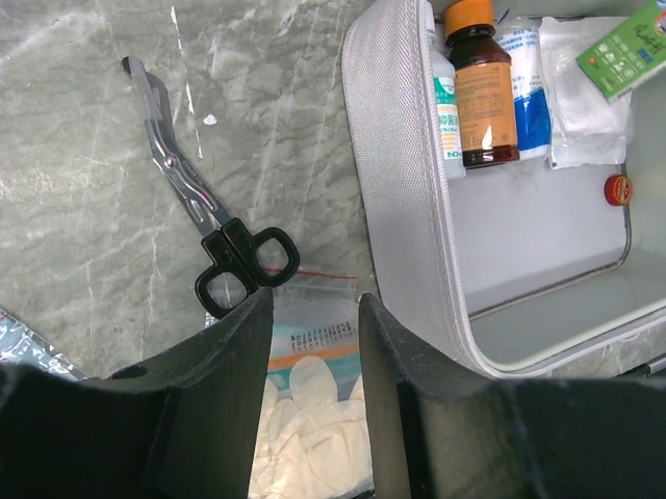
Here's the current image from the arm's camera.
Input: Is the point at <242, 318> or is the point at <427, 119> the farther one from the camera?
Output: the point at <427, 119>
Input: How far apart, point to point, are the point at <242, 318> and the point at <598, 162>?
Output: about 33.5 centimetres
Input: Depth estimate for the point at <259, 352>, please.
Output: about 12.3 centimetres
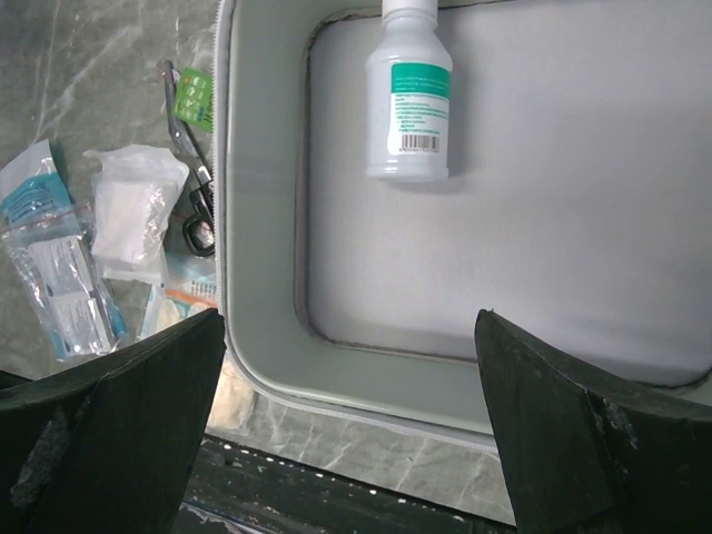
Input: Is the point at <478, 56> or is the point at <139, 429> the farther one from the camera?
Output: the point at <478, 56>
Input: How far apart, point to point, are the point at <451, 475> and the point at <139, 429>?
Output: about 23.8 centimetres
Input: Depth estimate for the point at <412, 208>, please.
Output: about 26.7 centimetres
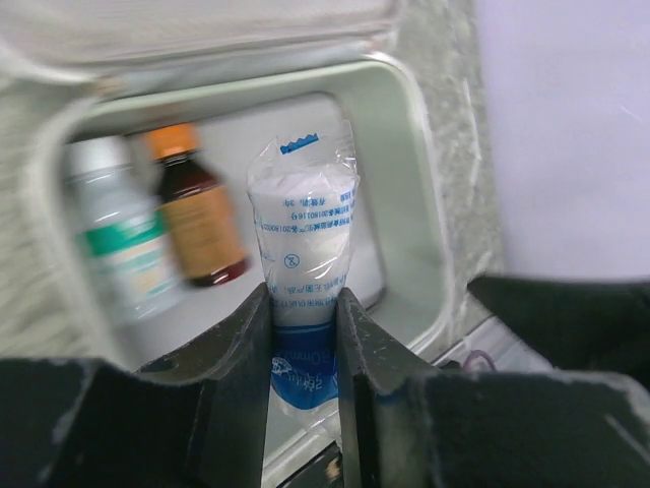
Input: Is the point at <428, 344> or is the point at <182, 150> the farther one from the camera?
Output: the point at <428, 344>
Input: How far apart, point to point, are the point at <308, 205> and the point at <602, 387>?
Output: about 9.1 centimetres
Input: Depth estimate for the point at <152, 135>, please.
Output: about 22.8 centimetres
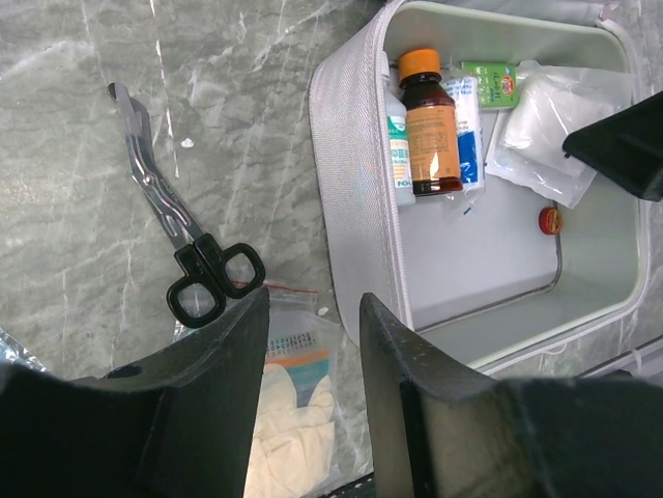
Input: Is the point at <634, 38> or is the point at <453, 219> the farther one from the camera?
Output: the point at <634, 38>
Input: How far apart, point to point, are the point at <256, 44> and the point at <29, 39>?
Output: about 12.4 centimetres
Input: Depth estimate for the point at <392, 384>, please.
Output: about 7.5 centimetres
